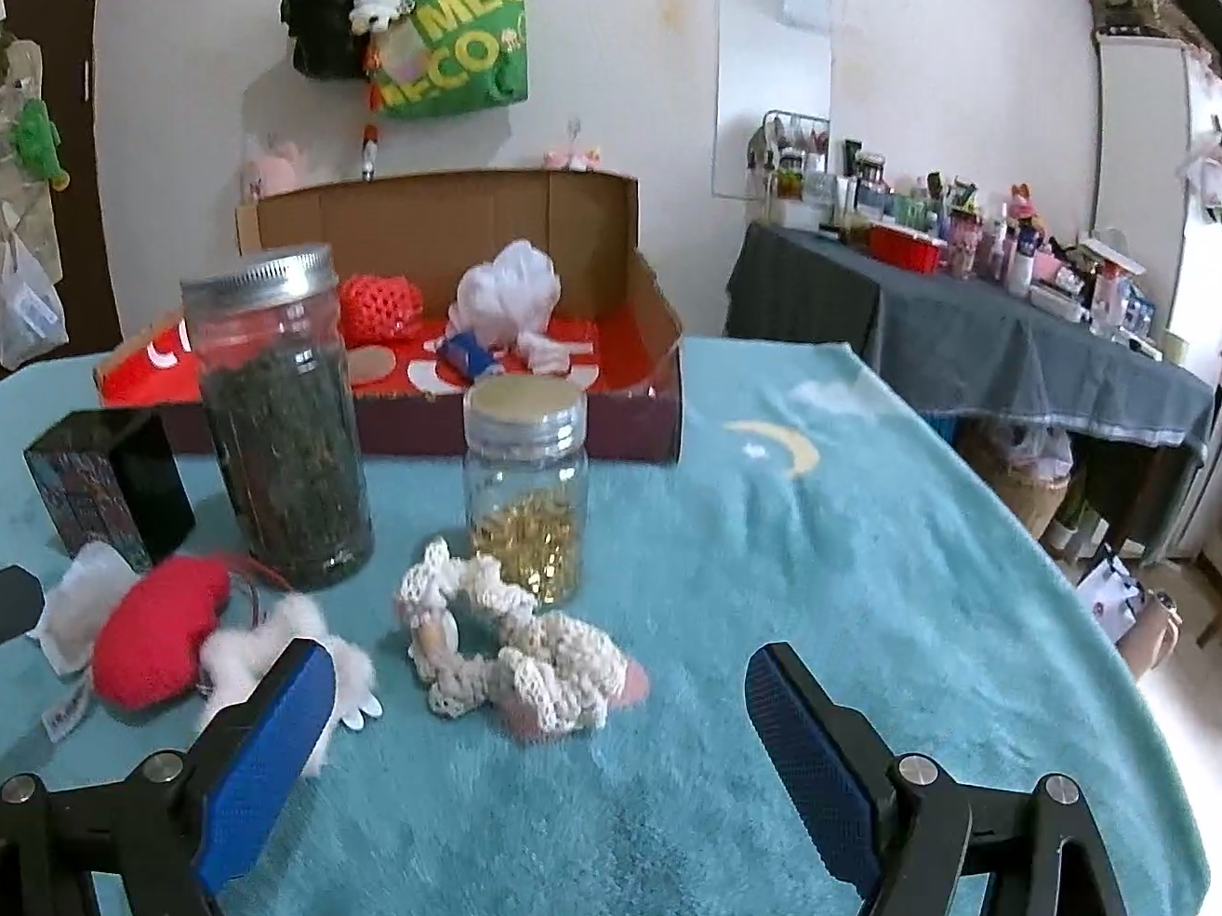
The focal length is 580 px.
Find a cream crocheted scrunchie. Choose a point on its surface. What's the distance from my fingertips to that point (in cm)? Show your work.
Where the fingertips would meet: pixel (540, 649), depth ~ 12.9 cm
Cream crocheted scrunchie: pixel (559, 672), depth ~ 16.2 cm
Ahead = object depth - fingertip depth = 16.2 - 12.9 = 3.3 cm
Right of the fingertips ~ 0.6 cm
Down from the fingertips ~ 1.6 cm
Distance = sqrt(ahead**2 + right**2 + down**2) = sqrt(3.3**2 + 0.6**2 + 1.6**2) = 3.7 cm
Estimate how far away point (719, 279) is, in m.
1.309
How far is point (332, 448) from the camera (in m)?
0.199
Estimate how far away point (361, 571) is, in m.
0.228
